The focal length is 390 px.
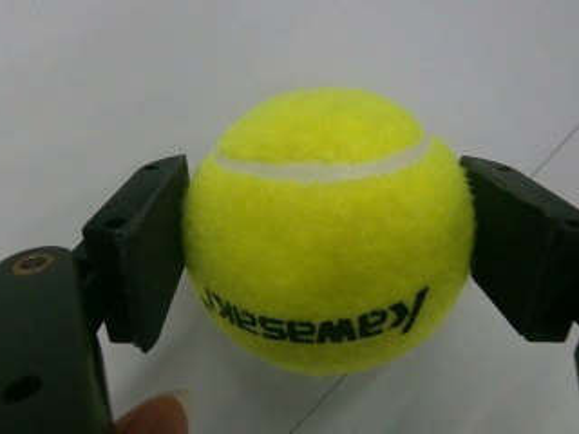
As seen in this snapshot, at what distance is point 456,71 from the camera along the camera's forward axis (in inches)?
5.82

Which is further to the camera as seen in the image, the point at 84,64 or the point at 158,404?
the point at 84,64

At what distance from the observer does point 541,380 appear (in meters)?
0.123

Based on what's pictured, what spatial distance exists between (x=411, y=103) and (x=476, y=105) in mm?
26

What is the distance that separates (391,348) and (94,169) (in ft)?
0.340

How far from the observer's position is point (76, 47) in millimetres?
135

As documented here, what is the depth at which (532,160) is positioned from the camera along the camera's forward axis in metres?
0.142

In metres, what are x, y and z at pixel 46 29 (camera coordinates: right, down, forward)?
(-0.084, -0.065, 0.136)

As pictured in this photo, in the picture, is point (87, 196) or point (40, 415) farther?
point (87, 196)

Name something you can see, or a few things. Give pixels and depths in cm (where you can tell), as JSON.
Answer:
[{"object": "tennis ball", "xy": [326, 225]}, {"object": "counter", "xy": [49, 82], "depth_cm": 13.2}]

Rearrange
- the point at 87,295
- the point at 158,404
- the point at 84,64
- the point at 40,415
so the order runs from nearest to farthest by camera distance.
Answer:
the point at 40,415
the point at 87,295
the point at 158,404
the point at 84,64

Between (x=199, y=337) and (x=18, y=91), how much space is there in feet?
0.328

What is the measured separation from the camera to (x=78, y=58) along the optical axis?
0.441ft

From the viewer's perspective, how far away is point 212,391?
114 millimetres

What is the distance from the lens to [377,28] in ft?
0.489

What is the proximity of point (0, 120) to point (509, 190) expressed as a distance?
0.490ft

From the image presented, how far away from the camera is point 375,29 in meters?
0.149

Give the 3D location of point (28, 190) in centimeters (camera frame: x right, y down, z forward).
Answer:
(-8.1, -0.8, 12.2)
